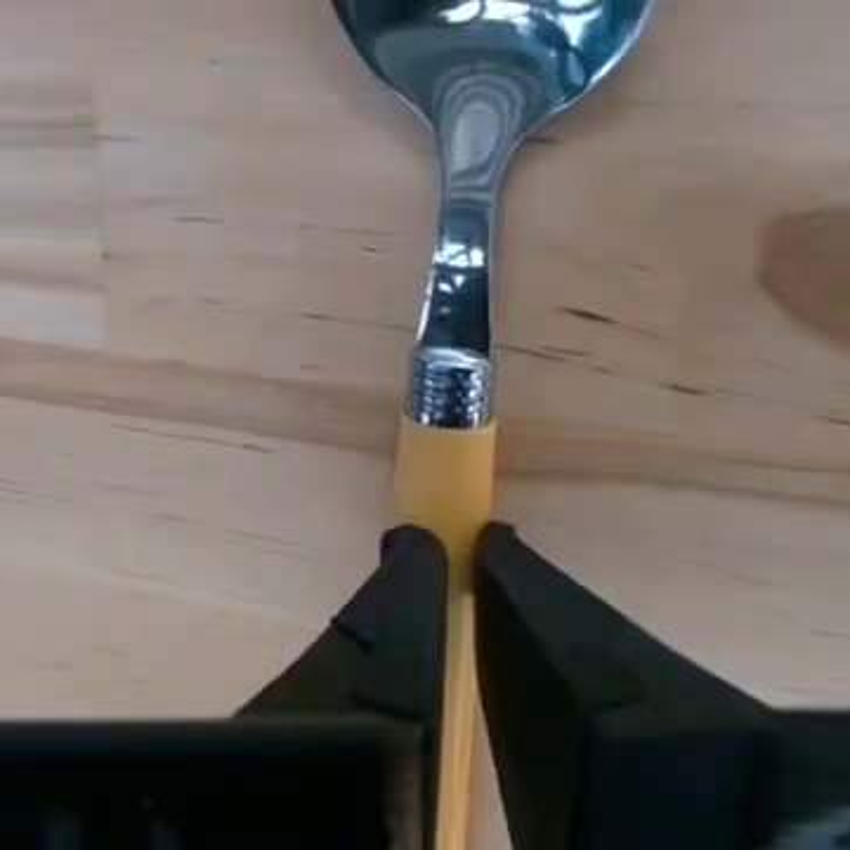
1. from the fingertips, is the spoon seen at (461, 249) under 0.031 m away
no
